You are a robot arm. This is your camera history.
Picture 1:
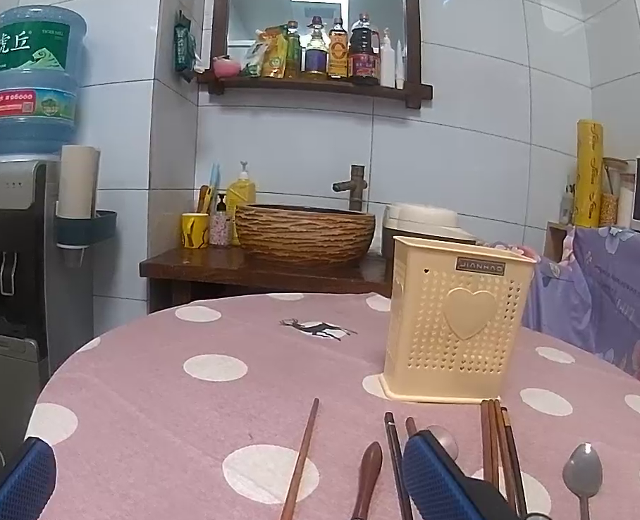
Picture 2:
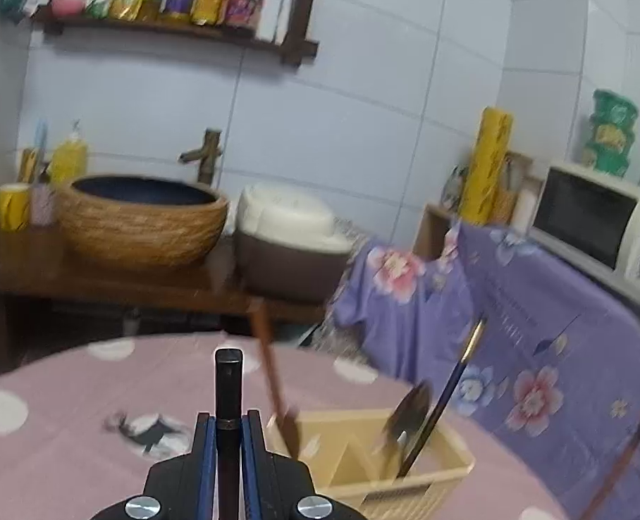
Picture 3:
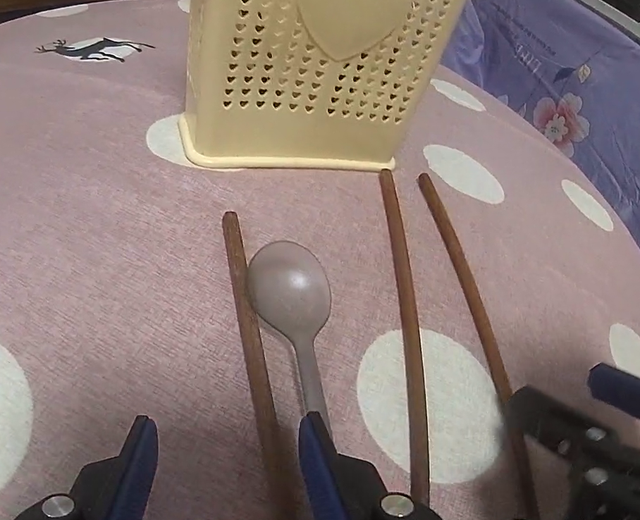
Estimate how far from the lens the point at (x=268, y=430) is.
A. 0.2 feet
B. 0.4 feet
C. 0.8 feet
B
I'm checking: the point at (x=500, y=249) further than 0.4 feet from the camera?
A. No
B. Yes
B
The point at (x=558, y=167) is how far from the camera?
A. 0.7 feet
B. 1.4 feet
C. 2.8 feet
B
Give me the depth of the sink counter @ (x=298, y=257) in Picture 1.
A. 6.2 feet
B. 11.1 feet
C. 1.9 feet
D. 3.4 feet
D
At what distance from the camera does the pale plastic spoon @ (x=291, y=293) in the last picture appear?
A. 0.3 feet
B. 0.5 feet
B
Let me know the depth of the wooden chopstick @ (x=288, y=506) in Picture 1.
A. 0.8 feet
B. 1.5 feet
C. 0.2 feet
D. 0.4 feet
A
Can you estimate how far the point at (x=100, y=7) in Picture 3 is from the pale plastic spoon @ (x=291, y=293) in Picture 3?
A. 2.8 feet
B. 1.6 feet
B
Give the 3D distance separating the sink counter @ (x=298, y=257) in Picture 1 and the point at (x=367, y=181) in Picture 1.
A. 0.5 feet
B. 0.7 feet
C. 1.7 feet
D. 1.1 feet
C
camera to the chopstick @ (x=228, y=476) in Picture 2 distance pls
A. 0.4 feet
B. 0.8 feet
A
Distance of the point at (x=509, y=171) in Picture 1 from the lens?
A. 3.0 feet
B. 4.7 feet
B
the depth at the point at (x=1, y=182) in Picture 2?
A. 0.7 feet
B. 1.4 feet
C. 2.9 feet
C
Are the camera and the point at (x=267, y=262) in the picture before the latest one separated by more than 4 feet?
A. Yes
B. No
B
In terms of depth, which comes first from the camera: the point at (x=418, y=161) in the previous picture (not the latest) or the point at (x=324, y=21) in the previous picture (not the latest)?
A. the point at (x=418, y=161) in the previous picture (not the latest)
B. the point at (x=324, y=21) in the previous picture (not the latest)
B
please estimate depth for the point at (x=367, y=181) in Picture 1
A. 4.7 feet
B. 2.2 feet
A
